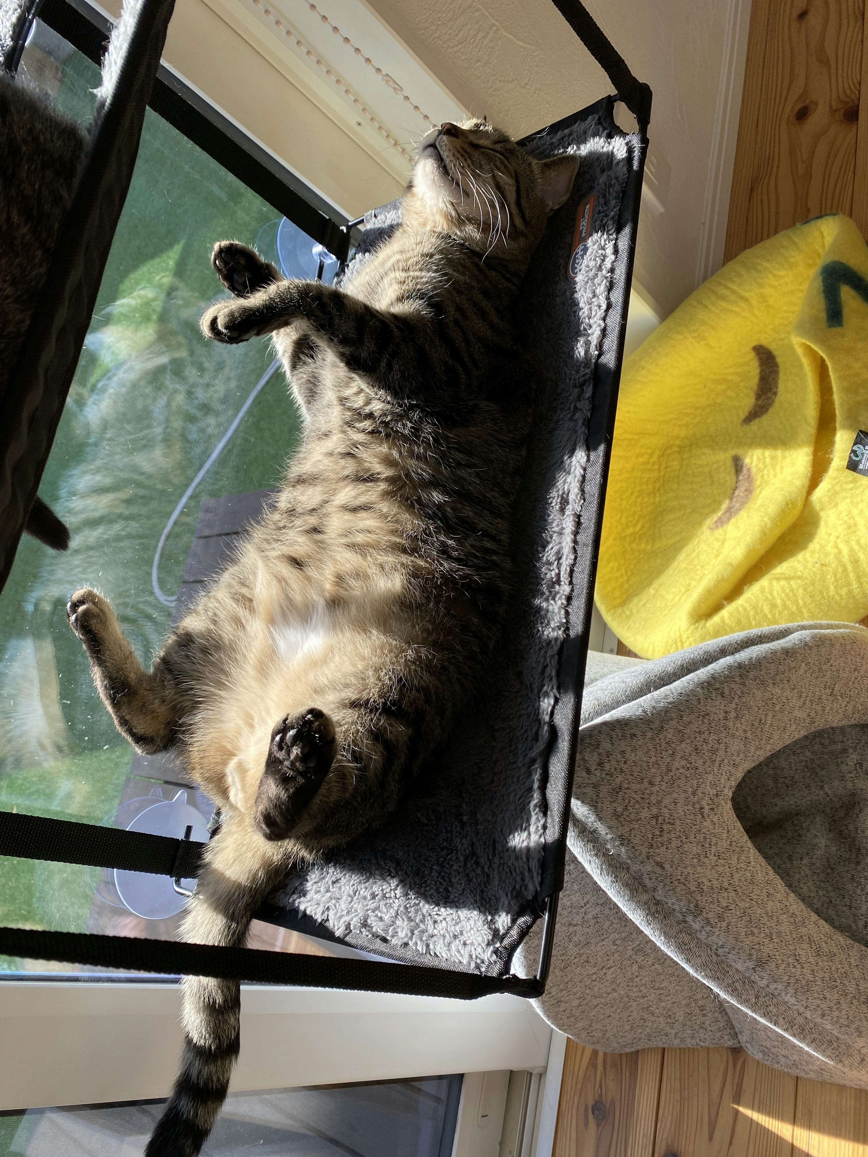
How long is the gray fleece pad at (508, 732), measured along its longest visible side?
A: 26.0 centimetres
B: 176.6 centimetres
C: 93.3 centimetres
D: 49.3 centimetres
D
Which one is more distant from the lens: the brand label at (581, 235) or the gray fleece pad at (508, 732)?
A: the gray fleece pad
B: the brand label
B
